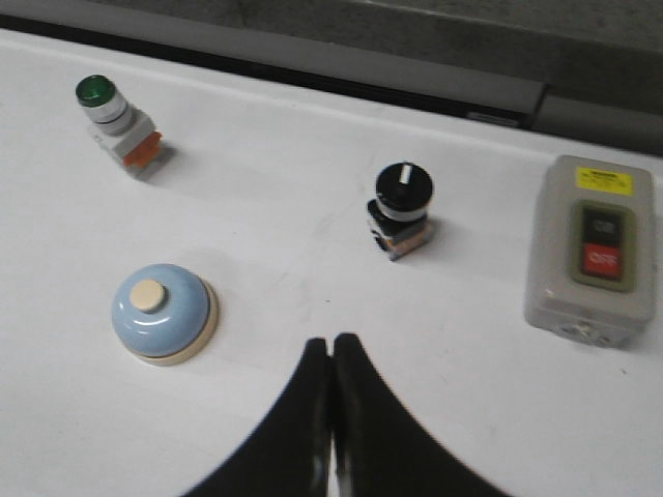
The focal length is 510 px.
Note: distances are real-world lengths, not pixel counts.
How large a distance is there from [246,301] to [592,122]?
11.12 inches

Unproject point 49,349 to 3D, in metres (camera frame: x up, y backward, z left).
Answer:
(-0.073, -0.335, 0.181)

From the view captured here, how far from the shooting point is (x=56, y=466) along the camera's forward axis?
301 mm

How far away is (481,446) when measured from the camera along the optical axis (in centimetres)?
29.4

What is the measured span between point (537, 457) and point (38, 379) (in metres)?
0.30

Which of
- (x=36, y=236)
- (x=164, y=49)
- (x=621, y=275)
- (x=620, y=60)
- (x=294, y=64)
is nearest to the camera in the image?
(x=621, y=275)

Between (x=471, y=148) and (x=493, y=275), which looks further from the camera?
(x=471, y=148)

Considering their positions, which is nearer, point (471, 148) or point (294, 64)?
point (471, 148)

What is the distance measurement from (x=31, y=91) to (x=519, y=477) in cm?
47.3

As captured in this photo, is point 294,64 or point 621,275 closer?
point 621,275

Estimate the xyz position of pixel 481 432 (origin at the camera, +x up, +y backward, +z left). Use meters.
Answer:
(-0.113, -0.298, -0.089)

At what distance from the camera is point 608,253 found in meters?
0.29

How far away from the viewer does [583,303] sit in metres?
0.28

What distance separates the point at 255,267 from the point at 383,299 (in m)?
0.09

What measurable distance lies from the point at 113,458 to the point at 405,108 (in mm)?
322

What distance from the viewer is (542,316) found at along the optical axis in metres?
0.30

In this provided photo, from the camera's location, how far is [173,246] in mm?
366

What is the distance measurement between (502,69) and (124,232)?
0.29 m

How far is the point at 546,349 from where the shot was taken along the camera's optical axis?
31.8 centimetres

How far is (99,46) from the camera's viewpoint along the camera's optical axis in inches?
18.49

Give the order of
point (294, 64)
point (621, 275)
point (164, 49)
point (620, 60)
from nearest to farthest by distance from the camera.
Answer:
point (621, 275), point (620, 60), point (294, 64), point (164, 49)

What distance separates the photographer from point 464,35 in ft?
1.08

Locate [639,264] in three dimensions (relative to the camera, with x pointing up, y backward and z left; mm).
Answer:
(-16, -287, -173)
